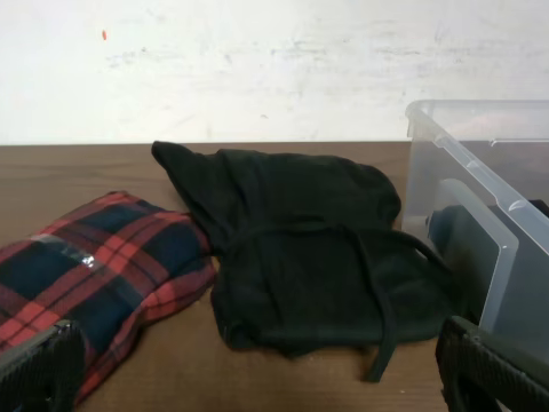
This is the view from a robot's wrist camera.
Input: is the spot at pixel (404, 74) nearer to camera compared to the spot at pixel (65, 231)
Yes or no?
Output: No.
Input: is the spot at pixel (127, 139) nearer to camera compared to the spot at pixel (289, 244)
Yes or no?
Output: No.
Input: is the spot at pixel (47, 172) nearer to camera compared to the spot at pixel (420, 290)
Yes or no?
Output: No.
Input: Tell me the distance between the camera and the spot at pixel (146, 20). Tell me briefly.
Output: I'd say 51.2 cm.
